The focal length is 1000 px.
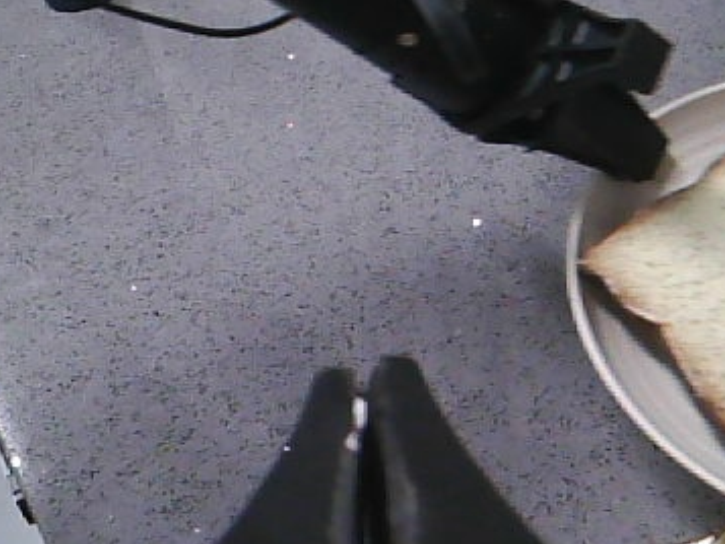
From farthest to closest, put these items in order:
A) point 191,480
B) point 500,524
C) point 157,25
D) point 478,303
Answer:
point 157,25, point 478,303, point 191,480, point 500,524

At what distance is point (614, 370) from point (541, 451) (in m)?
0.082

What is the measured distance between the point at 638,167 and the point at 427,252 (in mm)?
178

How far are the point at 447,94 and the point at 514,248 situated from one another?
197mm

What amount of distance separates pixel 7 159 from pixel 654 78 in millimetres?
485

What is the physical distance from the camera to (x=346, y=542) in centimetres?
8.2

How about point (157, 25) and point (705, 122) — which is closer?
point (705, 122)

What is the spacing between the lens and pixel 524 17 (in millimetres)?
356

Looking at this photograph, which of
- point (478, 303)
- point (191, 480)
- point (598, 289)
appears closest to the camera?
point (598, 289)

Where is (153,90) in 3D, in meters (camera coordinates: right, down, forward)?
(-0.154, -0.133, 0.725)

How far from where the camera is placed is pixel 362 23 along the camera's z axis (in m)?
0.341

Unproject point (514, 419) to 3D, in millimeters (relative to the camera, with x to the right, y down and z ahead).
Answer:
(70, 67, 471)

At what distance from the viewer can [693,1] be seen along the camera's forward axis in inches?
27.57

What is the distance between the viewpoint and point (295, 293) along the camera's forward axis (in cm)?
55.1

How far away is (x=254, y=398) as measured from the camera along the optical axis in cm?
50.3

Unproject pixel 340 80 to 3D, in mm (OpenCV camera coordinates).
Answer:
(-16, -135, 697)

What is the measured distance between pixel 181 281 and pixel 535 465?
22.9 centimetres

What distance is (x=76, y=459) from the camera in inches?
19.40

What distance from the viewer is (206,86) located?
28.30 inches

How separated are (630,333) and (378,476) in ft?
1.103

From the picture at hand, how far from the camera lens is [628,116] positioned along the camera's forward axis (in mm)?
385

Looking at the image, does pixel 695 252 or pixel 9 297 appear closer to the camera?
pixel 695 252
